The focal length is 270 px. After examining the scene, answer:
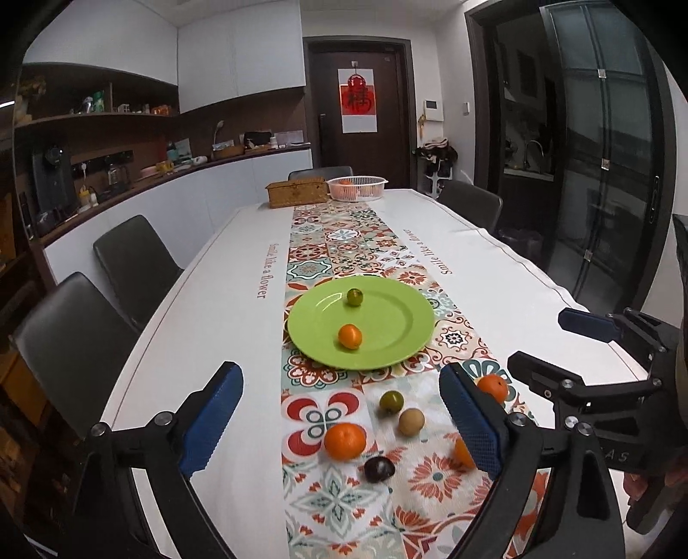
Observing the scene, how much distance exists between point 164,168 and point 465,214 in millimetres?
2078

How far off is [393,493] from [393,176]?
2.633m

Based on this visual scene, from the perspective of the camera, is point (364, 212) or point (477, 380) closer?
point (477, 380)

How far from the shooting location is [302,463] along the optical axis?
224 millimetres

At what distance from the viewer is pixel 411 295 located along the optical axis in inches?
16.81

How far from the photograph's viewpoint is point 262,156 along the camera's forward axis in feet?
5.793

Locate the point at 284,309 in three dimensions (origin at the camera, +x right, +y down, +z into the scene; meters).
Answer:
(-0.099, 0.029, 0.450)

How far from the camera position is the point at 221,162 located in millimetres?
1724

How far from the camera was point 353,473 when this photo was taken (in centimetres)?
21.2

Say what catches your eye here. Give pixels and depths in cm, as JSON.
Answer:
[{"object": "white basket", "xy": [357, 188], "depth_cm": 101.2}, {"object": "green citrus", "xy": [355, 297], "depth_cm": 42.4}, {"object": "green plate", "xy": [387, 344], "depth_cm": 35.4}, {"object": "wicker box", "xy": [297, 194], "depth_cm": 105.3}]

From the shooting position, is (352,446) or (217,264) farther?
(217,264)

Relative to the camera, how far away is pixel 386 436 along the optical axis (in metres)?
0.245

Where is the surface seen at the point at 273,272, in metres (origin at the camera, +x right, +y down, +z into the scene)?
(-0.149, -0.044, 0.573)

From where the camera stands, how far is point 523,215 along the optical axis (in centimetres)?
195.7

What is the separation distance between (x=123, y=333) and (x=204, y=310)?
48.7 centimetres

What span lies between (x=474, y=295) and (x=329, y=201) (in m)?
0.824

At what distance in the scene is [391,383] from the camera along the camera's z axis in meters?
0.304

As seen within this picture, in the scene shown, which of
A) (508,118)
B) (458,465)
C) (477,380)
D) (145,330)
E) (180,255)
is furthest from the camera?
(508,118)
